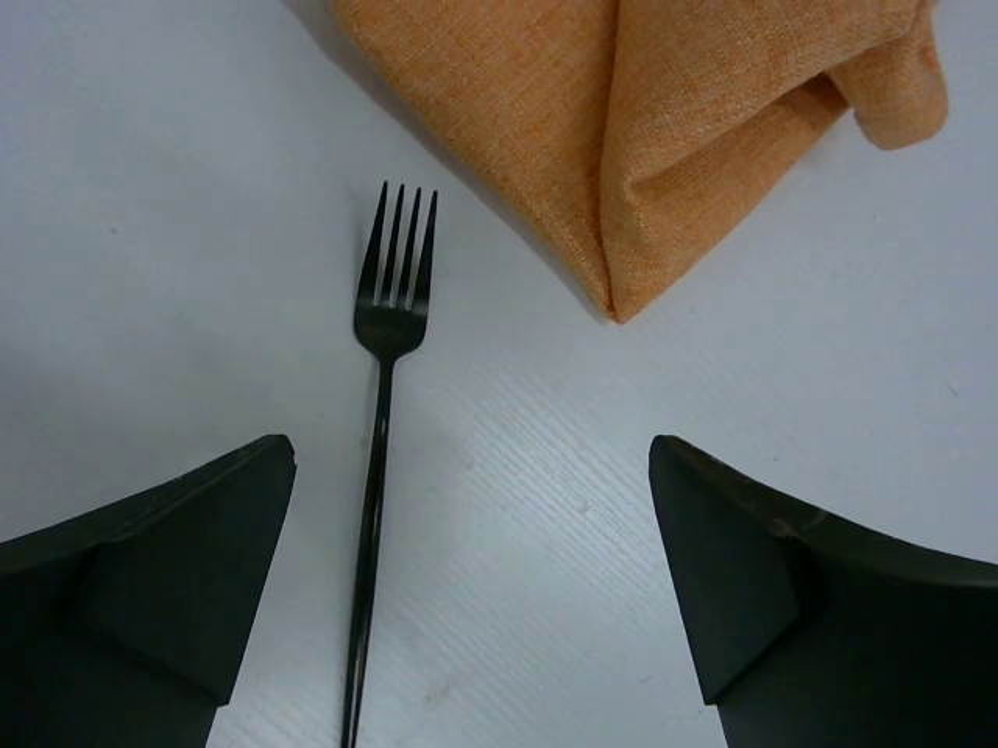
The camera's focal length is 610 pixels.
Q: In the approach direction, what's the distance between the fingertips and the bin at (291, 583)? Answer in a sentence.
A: I'd need a view that shows the bin, and this one doesn't.
Q: Locate the black fork and estimate the distance from the camera (centimeters).
A: (382, 359), 22.3 cm
Q: What distance is the folded orange cloth at (655, 125) from the robot's fingertips? Tell me briefly.
A: Estimated at 13.2 cm.
